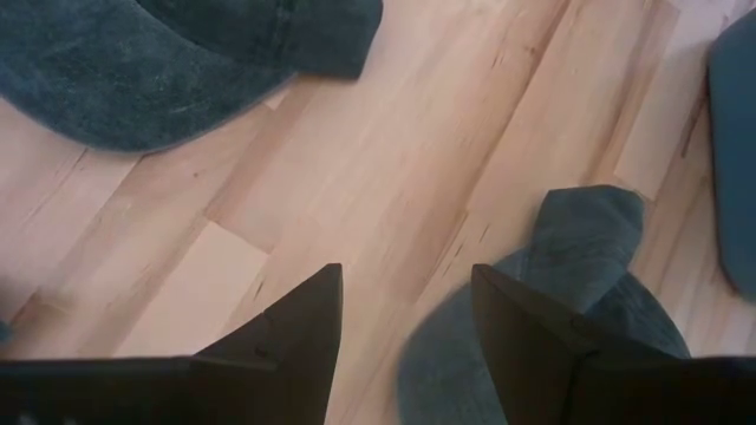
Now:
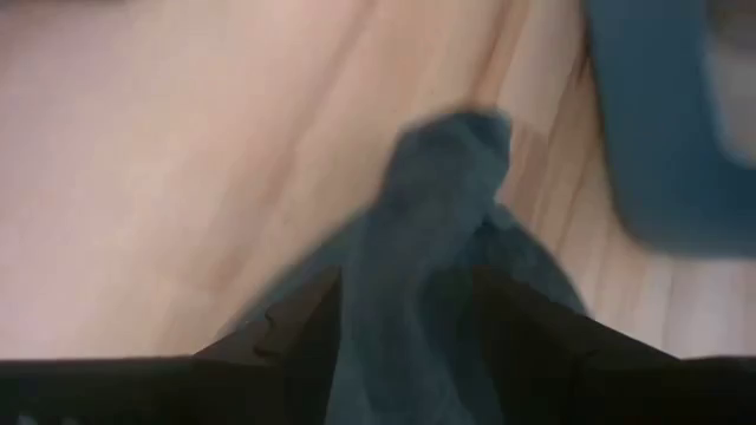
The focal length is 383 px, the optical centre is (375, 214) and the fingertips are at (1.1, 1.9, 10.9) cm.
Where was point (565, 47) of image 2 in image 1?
[674, 124]
